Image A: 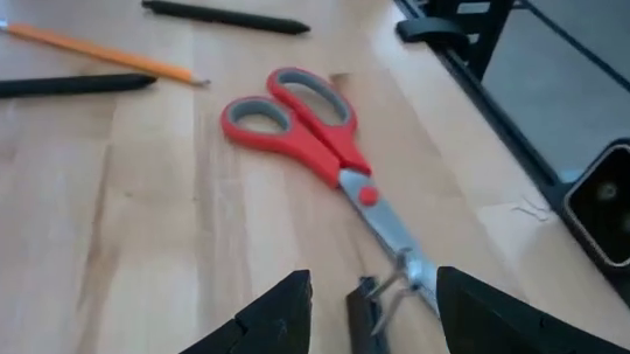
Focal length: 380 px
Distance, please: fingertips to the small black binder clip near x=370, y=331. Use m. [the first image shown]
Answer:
0.045 metres
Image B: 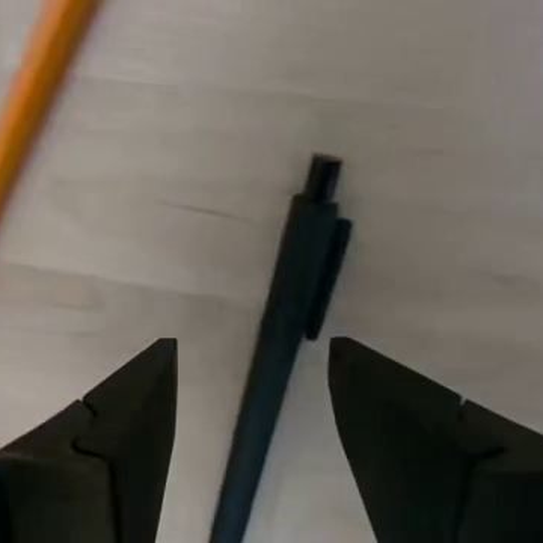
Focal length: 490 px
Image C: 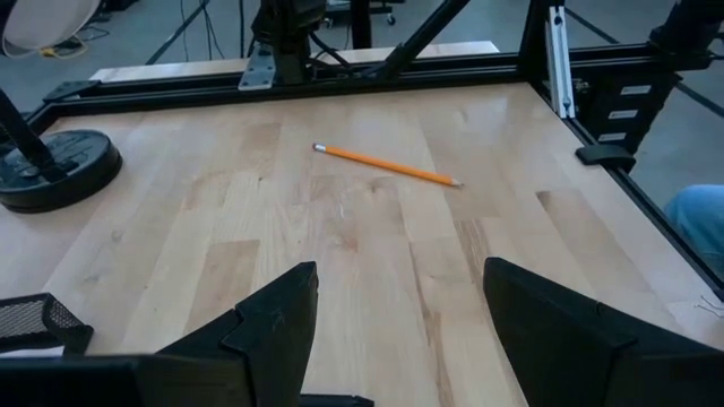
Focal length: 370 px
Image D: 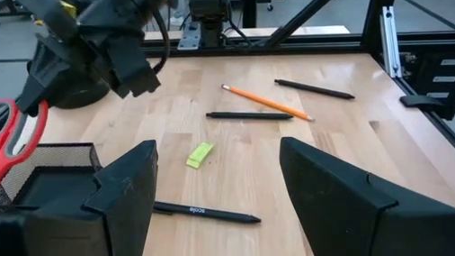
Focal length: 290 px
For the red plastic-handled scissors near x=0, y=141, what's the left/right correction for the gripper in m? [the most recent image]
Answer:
left 0.204 metres
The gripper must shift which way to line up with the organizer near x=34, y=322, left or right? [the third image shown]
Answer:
left
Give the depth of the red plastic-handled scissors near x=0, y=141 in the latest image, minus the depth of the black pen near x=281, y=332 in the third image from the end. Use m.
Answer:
0.176 metres
